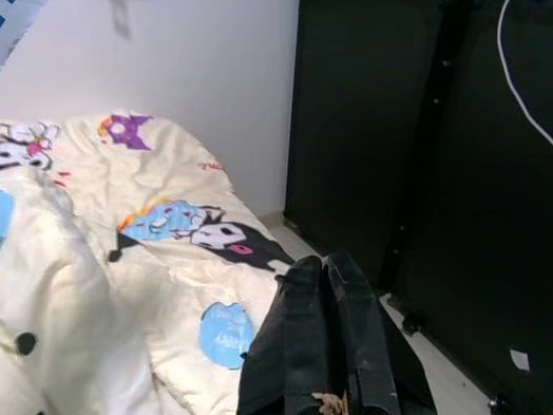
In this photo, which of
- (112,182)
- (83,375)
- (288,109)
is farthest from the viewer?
(288,109)

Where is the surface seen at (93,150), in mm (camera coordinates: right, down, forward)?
(-365, -113, 858)

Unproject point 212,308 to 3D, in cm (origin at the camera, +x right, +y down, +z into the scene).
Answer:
(-7.2, 11.5, 48.4)

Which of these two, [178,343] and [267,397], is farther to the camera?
[178,343]

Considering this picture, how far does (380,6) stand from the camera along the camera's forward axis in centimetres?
95.5

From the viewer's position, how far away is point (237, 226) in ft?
2.405

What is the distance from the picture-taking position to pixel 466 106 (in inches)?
34.64

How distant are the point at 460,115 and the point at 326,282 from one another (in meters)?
0.911

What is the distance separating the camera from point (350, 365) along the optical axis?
0.067m

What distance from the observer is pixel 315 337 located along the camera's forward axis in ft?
0.238

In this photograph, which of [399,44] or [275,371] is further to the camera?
[399,44]

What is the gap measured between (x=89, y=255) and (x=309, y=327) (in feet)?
1.425

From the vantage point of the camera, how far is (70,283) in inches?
16.53

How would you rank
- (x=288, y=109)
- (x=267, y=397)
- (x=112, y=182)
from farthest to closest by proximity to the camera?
(x=288, y=109) → (x=112, y=182) → (x=267, y=397)

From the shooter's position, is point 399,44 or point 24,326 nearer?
point 24,326

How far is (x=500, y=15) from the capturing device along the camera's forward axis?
78.5 centimetres

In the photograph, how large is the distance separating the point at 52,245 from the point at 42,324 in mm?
85

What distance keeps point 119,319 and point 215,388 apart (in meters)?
0.119

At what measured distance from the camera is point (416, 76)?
3.028 ft

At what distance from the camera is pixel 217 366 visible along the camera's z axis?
42.5 cm

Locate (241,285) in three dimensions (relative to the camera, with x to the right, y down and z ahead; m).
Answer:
(-0.043, 0.096, 0.523)

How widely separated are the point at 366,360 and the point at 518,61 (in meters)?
0.872

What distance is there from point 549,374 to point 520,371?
59mm
